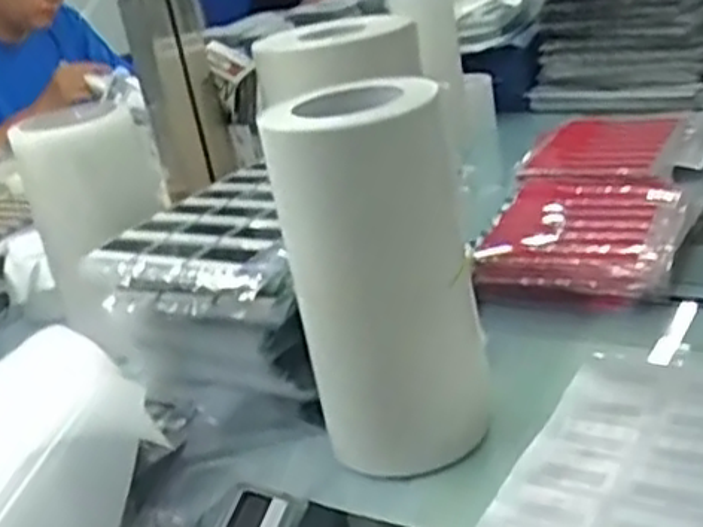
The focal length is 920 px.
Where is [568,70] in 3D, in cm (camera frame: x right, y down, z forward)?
(46.2, -41.2, 194.5)

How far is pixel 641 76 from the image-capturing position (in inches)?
78.75

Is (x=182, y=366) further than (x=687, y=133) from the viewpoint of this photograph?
No

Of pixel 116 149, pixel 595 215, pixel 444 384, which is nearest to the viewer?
pixel 444 384

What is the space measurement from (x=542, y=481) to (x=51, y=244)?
0.578 meters

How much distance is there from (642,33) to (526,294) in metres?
1.496

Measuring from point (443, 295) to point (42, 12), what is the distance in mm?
1498

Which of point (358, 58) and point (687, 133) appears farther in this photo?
point (687, 133)

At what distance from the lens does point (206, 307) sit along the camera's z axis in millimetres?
740

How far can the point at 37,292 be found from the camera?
1.079 metres

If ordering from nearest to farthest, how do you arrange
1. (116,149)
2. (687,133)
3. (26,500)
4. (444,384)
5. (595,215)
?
(26,500), (444,384), (116,149), (595,215), (687,133)

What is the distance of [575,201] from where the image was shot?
3.638 ft

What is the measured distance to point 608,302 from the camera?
0.890m

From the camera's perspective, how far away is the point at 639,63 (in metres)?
2.083

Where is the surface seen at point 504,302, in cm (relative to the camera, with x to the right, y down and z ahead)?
(15.2, 3.9, 90.7)

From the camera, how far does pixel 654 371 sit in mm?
696

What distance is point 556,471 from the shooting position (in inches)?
24.02

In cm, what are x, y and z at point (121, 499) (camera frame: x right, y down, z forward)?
(-15.3, 15.7, 61.5)

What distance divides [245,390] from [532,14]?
1.534m

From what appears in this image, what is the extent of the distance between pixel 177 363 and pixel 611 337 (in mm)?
400

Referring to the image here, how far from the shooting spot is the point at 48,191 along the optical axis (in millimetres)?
893

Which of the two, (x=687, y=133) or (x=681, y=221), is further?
(x=687, y=133)

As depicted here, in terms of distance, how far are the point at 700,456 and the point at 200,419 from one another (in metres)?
0.373
